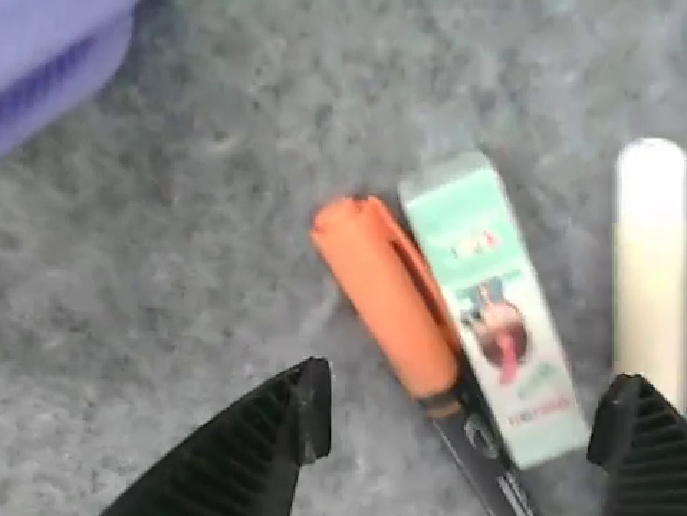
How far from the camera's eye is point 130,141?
0.398ft

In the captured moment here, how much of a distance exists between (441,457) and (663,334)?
5.5cm

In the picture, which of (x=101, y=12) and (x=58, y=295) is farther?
(x=58, y=295)

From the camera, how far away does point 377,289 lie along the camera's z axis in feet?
0.394

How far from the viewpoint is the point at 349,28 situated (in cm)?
11.1

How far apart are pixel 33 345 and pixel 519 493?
4.31 inches

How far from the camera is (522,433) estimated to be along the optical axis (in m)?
0.124

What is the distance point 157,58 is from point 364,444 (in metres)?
0.090

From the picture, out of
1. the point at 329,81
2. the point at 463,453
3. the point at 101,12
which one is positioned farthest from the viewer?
the point at 463,453

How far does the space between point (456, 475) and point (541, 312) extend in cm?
5.2

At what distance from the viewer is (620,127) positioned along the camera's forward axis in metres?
0.115

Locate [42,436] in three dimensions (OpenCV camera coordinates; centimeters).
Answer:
(-6.7, 4.0, 14.9)

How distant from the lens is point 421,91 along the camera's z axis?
0.376ft

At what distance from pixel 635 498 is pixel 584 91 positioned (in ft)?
0.222

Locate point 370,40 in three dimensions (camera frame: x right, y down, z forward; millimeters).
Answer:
(5, -37, 112)

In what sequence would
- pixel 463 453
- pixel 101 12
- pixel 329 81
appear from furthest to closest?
pixel 463 453, pixel 329 81, pixel 101 12

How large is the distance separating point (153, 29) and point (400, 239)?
0.056 metres

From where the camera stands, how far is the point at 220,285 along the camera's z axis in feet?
0.431

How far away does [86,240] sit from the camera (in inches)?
5.10

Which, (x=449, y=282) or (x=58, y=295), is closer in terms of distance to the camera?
(x=449, y=282)

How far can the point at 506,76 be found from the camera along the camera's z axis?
11.3cm

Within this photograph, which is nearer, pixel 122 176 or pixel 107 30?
pixel 107 30

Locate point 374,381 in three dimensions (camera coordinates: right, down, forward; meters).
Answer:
(0.007, 0.026, 0.138)
